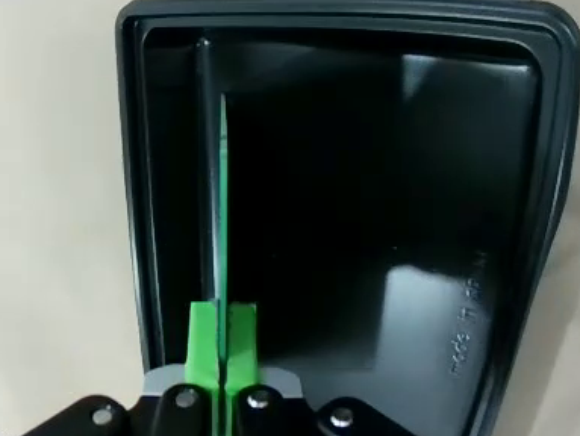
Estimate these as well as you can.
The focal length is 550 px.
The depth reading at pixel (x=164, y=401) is 10.4 centimetres.
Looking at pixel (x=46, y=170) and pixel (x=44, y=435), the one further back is pixel (x=46, y=170).
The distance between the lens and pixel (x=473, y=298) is 15.8 centimetres.
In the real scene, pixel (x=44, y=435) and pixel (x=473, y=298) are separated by 12.3 centimetres, point to point.
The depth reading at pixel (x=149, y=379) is 12.4 centimetres.
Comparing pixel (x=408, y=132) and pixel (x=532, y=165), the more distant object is pixel (x=408, y=132).
